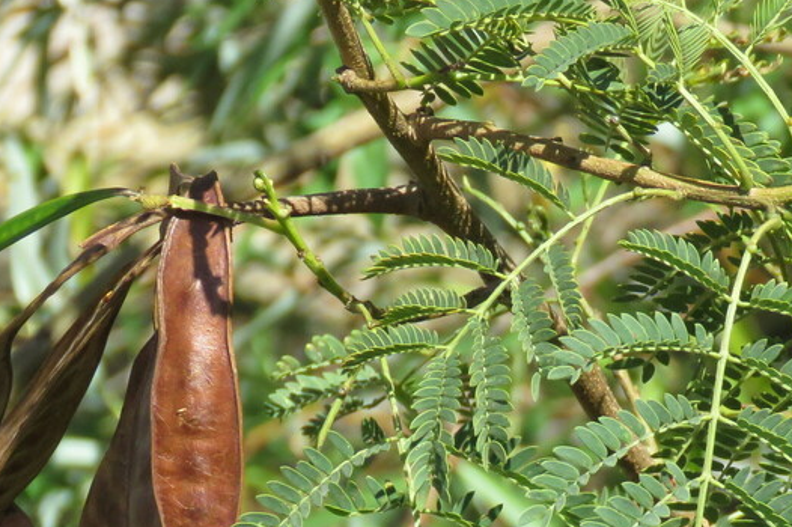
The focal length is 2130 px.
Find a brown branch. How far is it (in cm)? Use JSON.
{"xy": [589, 161], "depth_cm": 45.6}
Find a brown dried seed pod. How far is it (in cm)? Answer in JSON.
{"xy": [193, 493], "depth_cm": 42.9}
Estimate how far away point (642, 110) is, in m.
0.468
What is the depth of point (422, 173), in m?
0.458
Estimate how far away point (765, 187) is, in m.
0.459
